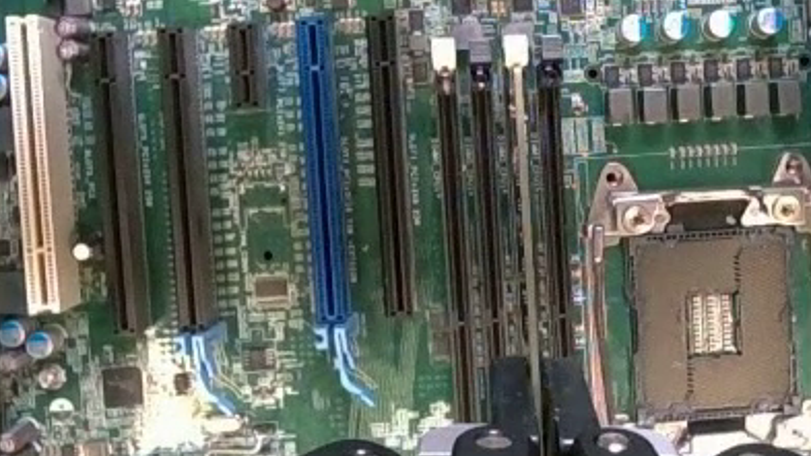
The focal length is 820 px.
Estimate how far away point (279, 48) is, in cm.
24.8
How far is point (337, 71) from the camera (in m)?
0.249
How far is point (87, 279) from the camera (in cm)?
24.8
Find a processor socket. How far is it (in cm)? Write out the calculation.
Pixel: (712, 314)
Endpoints: (703, 190), (714, 417)
Size in the image = sqrt((714 - 703)^2 + (417 - 190)^2) = 227 px
Actual size ≈ 7.1 cm
Depth = focal length * actual size / size in the image = 820 * 7.1 / 227 = 25.6 cm
